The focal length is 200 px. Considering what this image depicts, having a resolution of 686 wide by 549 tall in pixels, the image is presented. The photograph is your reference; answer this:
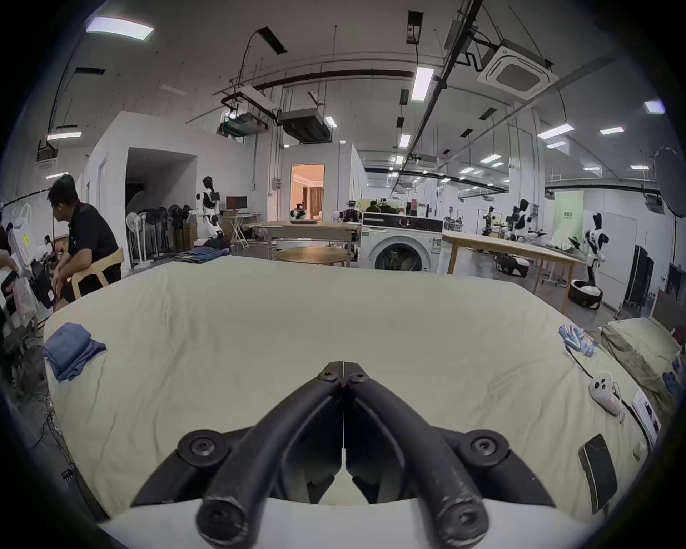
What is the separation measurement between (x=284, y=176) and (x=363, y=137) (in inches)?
166.17

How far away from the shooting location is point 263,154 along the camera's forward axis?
5.19m

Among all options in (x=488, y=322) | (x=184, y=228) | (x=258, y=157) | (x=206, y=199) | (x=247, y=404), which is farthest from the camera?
(x=258, y=157)

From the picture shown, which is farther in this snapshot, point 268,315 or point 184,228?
point 184,228

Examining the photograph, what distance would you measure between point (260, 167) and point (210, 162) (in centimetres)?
167.5

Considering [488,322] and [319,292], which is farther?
[319,292]

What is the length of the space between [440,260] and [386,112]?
25.993ft

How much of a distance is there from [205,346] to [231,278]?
455mm

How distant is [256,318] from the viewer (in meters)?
0.48

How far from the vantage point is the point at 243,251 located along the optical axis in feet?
13.41

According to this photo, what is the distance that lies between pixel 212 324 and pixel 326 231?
1.19m

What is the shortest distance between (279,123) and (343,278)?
6049 mm

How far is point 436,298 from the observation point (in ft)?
2.18

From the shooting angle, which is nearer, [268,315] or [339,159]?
[268,315]

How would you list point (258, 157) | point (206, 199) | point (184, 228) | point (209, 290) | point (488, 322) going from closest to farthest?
point (488, 322) < point (209, 290) < point (206, 199) < point (184, 228) < point (258, 157)

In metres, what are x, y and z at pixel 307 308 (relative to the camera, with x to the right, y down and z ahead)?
(-0.100, 0.094, 0.552)

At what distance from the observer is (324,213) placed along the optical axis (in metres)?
6.21

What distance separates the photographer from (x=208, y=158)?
3838 mm

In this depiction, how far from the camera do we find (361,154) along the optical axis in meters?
7.87

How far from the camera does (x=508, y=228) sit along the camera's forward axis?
3919 mm

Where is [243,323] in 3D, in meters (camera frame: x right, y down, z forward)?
(-0.241, 0.119, 0.446)

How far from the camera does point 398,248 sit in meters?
1.41

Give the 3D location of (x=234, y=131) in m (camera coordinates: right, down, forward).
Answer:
(-3.162, -4.177, 4.424)
